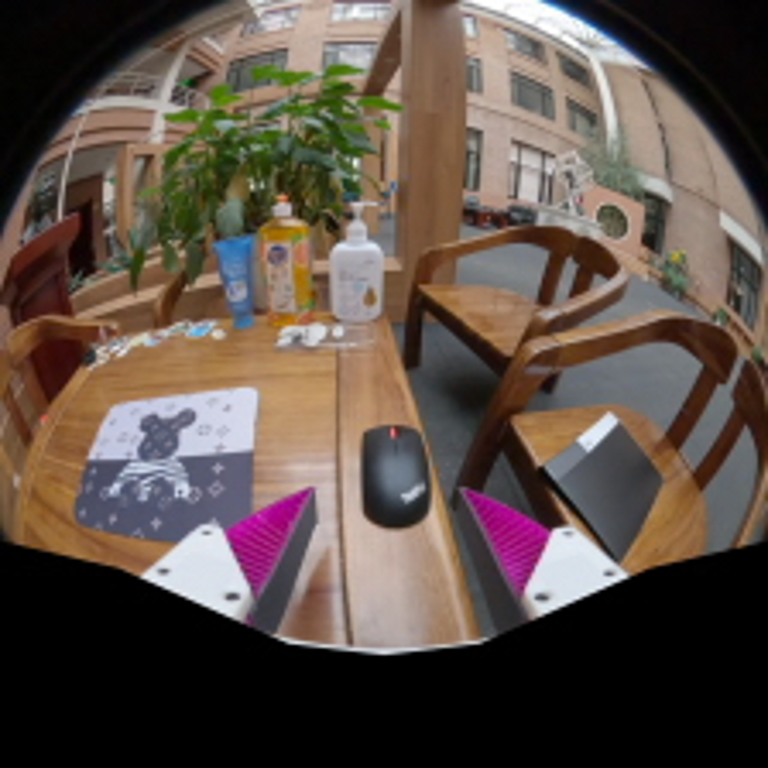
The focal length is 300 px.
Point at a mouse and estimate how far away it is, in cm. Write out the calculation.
Pixel: (396, 468)
Endpoints: (361, 476), (426, 476)
Size in pixels = 426 - 361 = 65 px
Real size ≈ 5.2 cm
Depth = focal length · real size / size in pixels = 300 · 5.2 / 65 = 24.0 cm
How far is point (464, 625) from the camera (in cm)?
14.6
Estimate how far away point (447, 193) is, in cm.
128.6
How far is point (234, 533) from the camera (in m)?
0.100
